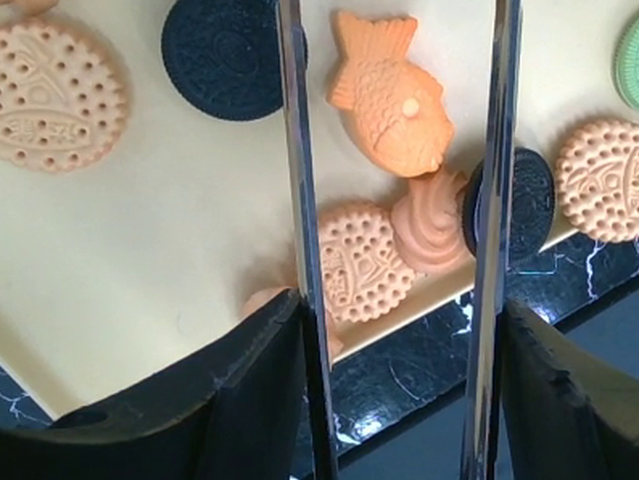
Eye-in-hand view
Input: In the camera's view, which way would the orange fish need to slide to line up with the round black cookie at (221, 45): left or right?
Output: Left
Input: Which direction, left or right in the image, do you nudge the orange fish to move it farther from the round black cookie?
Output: Right
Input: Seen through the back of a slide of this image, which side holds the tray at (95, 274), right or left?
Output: Right
